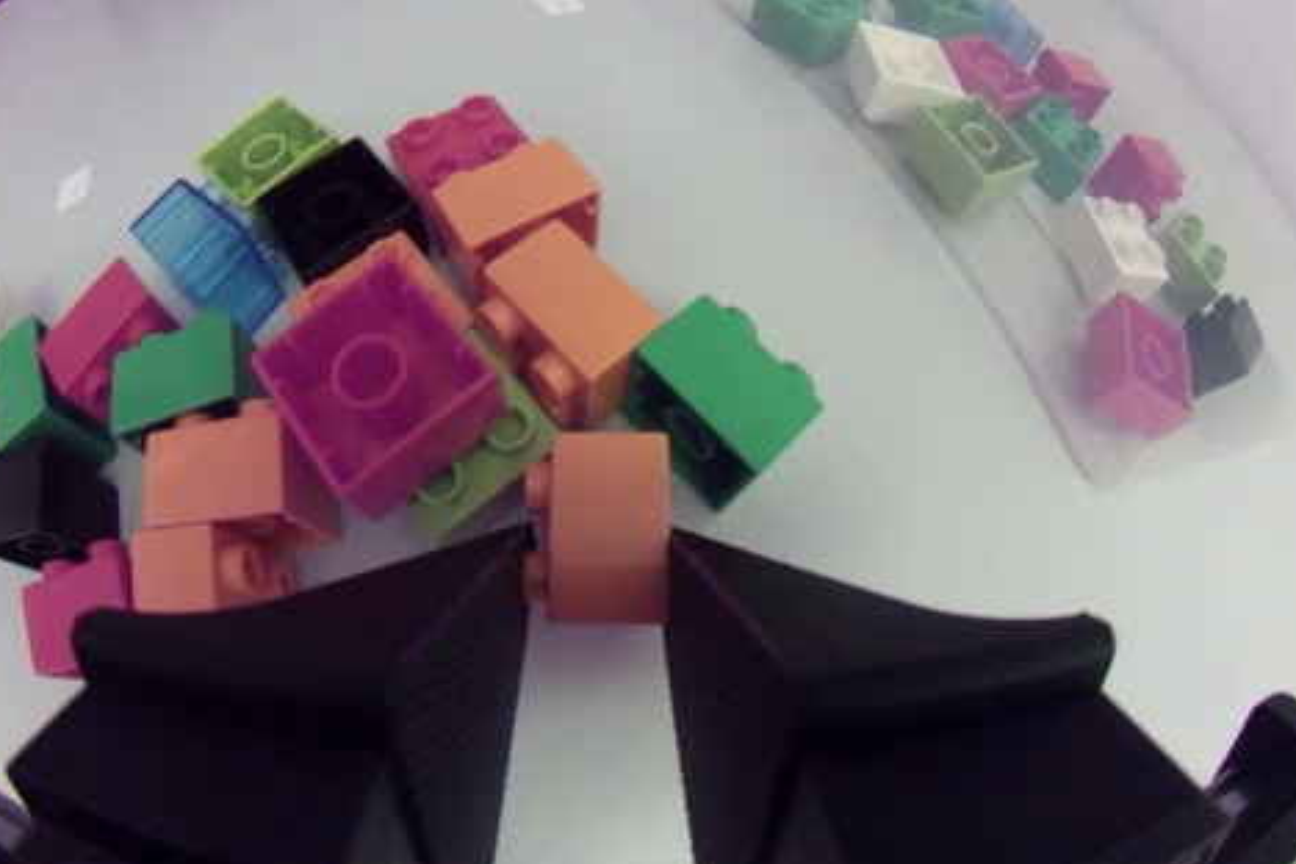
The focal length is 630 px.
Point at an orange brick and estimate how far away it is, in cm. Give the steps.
Location: (605, 508)
Edges: (596, 433), (596, 621)
Apparent size = 621 − 433 = 188 px
Actual size ≈ 3.1 cm
Distance from the camera = focal length × actual size ÷ apparent size = 630 × 3.1 ÷ 188 = 10.4 cm
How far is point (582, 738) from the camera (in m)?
0.110
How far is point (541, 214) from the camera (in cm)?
12.4
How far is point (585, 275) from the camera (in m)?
0.118
